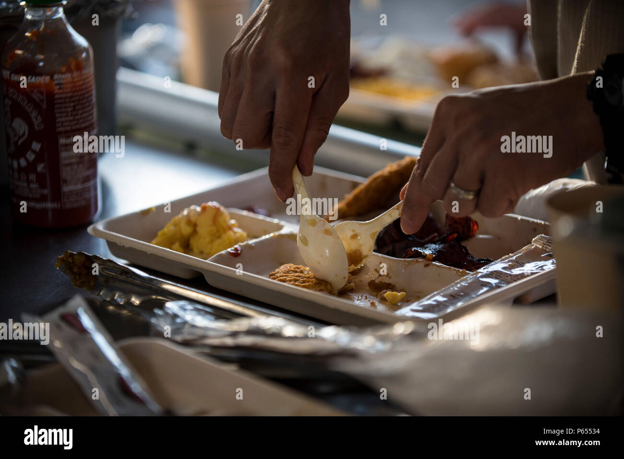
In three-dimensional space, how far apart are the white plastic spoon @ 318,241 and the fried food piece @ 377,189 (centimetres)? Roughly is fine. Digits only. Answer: 14
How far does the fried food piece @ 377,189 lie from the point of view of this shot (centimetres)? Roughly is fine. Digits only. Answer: 79
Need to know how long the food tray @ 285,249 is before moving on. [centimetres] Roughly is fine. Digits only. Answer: 32
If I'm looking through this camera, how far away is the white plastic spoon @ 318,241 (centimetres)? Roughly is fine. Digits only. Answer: 66
